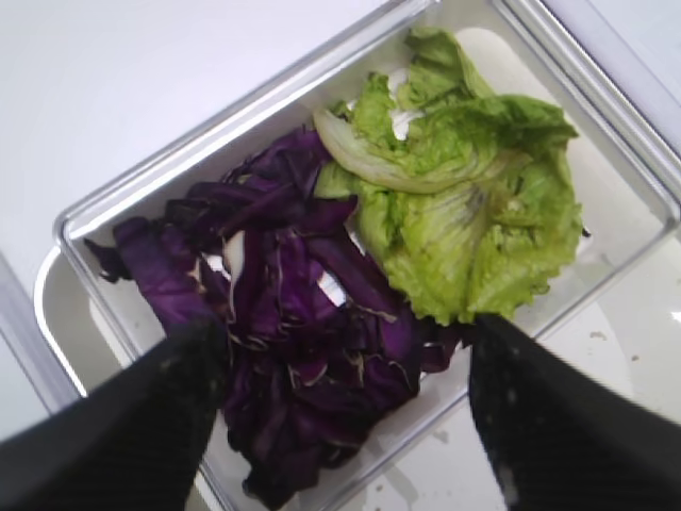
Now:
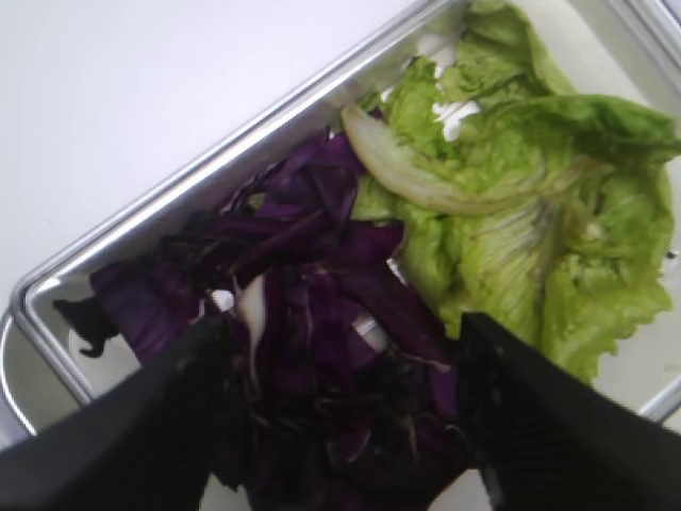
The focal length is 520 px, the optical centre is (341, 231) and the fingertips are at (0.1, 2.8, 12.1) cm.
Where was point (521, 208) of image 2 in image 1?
[457, 191]
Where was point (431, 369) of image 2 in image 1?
[381, 320]
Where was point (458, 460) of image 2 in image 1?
[399, 392]
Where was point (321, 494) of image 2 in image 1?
[283, 413]
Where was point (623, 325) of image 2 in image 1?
[532, 276]
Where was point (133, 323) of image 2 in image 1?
[143, 269]
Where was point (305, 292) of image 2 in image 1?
[278, 250]
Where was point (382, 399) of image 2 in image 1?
[334, 333]
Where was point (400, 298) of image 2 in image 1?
[355, 259]
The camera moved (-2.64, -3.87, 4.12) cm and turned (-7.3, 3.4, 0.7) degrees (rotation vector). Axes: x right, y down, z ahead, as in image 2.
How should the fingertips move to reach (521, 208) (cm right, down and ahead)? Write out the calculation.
In image 1: (457, 191)
Lens distortion: small
Without the rotation = (457, 191) rotated by (7.3, -3.4, -0.7) degrees = (426, 123)
Disparity in x = 426 - 521 = -95 px
Pixels from centre = 426 - 341 = 85 px
Depth = (focal length * move right - pixels from centre * move ahead) / disparity = (520 * (-2.64) - 85 * 4.12) / (-95) = (-1372.8 - 350.2) / (-95) = -1723 / (-95) = 18.1 cm
Right of the camera = (x - centre x) * depth / focal length = (521 - 341) * 18.1 / 520 = 6.3 cm
Down from the camera = (y - centre y) * depth / focal length = (208 - 231) * 18.1 / 520 = -0.8 cm
Offset = (right, down, depth) - fingertips = (6.3, -0.8, 18.1) - (0.1, 2.8, 12.1) = (6.2, -3.6, 6.0) cm
Between the fingers? no
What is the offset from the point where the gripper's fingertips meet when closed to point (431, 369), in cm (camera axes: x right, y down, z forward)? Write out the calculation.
In image 1: (381, 320)
Lens distortion: small
Without the rotation = (381, 320) rotated by (7.3, -3.4, -0.7) degrees = (350, 252)
Disparity in y = 252 - 369 = -117 px
Pixels from centre = 252 - 231 = 21 px
Depth = (focal length * move down - pixels from centre * move ahead) / disparity = (520 * (-3.87) - 21 * 4.12) / (-117) = (-2012.4 - 86.52) / (-117) = -2098.92 / (-117) = 17.9 cm
Right of the camera = (x - centre x) * depth / focal length = (431 - 341) * 17.9 / 520 = 3.1 cm
Down from the camera = (y - centre y) * depth / focal length = (369 - 231) * 17.9 / 520 = 4.8 cm
Offset = (right, down, depth) - fingertips = (3.1, 4.8, 17.9) - (0.1, 2.8, 12.1) = (3.0, 2.0, 5.8) cm
Between the fingers? no
